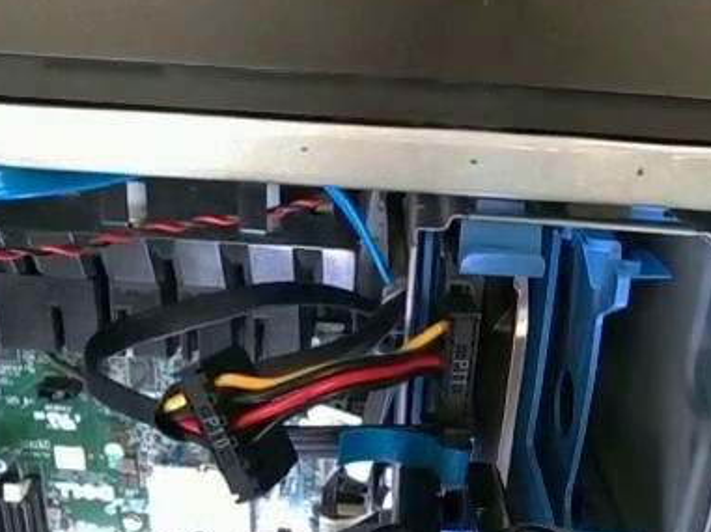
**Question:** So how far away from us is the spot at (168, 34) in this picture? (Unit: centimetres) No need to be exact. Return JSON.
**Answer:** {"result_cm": 12}

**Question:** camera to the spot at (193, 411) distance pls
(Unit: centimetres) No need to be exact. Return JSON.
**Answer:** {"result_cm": 12}

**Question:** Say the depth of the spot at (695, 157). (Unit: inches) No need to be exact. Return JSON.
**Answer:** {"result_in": 5}

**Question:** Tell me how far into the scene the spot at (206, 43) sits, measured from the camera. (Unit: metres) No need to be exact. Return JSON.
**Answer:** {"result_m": 0.12}

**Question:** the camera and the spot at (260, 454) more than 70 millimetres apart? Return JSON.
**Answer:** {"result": true}

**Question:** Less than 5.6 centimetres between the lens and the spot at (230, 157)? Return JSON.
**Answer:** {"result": false}

